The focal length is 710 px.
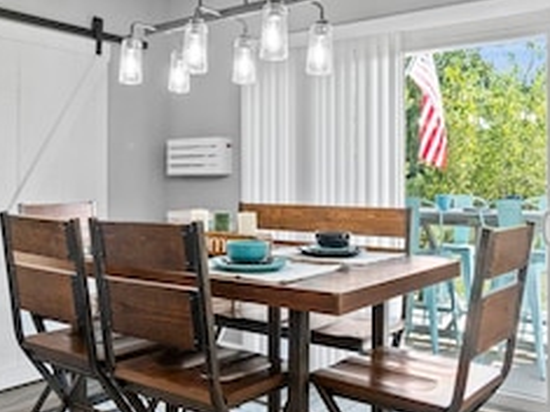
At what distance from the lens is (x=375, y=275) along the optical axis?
221 centimetres

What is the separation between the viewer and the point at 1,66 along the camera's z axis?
3724 millimetres

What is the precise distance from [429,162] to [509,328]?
1.74 metres

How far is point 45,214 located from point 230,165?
54.7 inches

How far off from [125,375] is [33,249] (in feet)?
1.76

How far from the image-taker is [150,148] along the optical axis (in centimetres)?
466

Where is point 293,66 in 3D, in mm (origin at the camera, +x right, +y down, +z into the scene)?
(96, -819, 4180)

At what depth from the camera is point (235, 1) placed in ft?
14.4

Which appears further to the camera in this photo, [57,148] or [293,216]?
[57,148]

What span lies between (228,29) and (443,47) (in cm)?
144

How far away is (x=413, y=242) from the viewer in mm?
3030

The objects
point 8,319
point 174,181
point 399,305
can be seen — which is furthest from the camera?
point 174,181

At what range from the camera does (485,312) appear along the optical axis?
1944 millimetres

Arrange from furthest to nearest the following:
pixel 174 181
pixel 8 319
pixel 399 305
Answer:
pixel 174 181 → pixel 8 319 → pixel 399 305

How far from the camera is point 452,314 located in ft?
12.7

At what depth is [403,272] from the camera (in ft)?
7.37

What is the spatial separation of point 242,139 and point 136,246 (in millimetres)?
2449

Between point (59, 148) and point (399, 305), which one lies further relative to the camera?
point (59, 148)

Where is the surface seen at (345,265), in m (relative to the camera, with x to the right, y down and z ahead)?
(0.23, 0.20, 2.44)

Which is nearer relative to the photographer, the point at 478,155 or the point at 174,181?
the point at 478,155

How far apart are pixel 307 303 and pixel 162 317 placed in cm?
40

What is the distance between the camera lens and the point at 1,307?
12.4 ft

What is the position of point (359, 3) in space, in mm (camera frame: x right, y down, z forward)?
(441, -1096, 3885)
